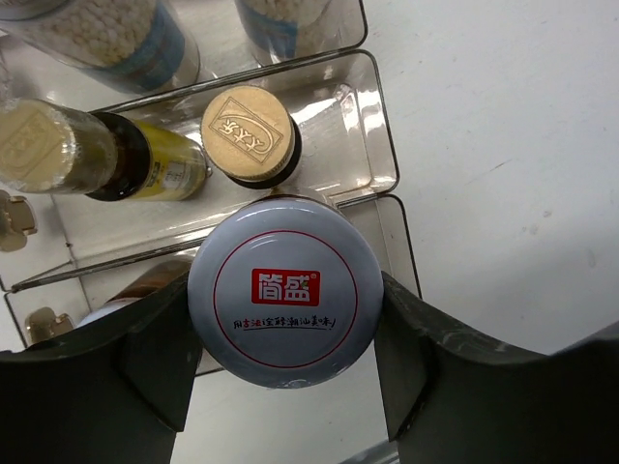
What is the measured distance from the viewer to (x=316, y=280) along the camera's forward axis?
0.116 metres

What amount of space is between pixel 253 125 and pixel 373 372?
0.776 feet

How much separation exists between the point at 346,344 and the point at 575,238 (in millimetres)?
253

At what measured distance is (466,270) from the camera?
282mm

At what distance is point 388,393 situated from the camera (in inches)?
4.52

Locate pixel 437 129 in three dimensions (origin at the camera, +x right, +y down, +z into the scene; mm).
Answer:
(95, -75, 266)

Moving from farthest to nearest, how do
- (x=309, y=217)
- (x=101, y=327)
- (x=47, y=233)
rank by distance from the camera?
(x=47, y=233) → (x=309, y=217) → (x=101, y=327)

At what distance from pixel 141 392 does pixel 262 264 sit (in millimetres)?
46

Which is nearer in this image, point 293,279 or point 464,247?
point 293,279

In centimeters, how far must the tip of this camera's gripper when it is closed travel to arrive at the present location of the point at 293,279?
3.4

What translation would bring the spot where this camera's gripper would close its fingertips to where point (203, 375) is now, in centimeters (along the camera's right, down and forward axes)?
(-6.9, 8.8, 13.5)

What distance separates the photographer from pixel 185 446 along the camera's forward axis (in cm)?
29.6

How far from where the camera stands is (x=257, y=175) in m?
0.116

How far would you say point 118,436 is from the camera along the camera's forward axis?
7.7 cm

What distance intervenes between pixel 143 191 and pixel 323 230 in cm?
9.6

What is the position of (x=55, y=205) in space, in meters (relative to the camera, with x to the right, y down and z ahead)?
(-0.173, -0.021, 0.263)

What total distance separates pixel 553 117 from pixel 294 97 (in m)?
0.185

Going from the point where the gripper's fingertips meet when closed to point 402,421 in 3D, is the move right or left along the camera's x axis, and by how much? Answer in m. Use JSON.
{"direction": "right", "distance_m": 0.031}

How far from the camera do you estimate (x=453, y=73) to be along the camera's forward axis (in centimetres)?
26.1

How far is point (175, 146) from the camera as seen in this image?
197mm

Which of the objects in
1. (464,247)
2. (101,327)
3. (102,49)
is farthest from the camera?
(464,247)

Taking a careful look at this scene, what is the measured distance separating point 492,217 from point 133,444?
0.269m

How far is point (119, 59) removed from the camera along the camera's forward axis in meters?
0.166

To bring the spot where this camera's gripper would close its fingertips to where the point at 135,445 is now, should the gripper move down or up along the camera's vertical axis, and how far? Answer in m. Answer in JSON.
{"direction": "down", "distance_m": 0.031}

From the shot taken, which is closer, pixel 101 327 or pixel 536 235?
pixel 101 327

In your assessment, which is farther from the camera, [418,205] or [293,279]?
[418,205]

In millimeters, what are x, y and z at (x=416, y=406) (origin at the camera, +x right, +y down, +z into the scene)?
(26, 39, 86)
